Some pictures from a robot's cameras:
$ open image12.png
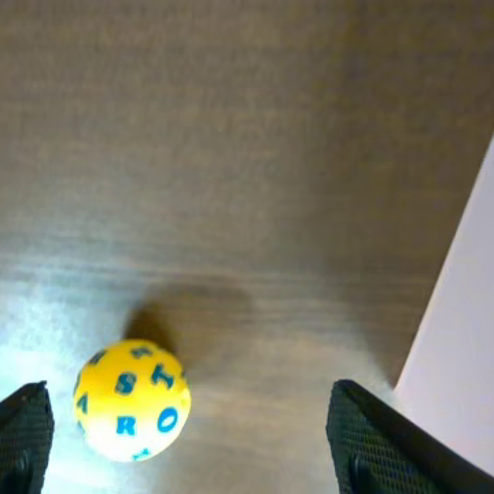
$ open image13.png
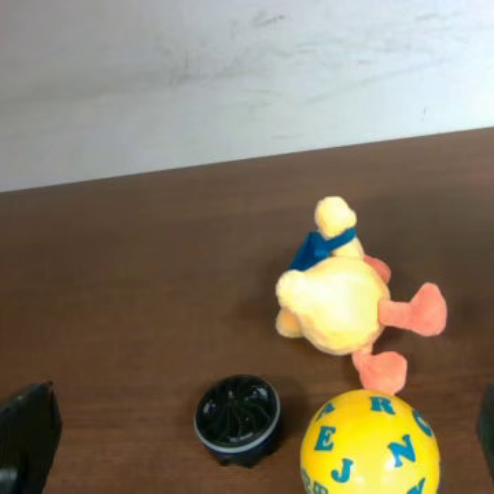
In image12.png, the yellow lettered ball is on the left.
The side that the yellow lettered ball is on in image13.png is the right.
